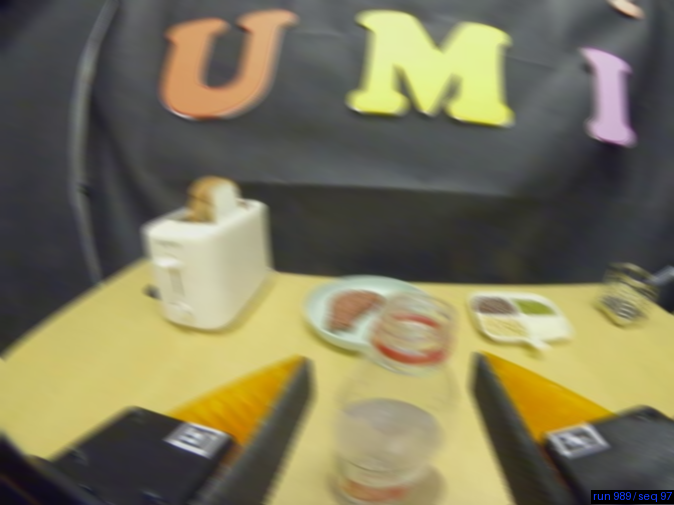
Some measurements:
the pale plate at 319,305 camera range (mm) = 502
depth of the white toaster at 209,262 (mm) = 395
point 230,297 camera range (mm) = 434
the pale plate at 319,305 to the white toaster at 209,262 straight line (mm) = 189
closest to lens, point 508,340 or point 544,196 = point 508,340
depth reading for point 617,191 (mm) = 592
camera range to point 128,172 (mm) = 657
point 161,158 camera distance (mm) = 642
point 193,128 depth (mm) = 618
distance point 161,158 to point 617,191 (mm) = 1121
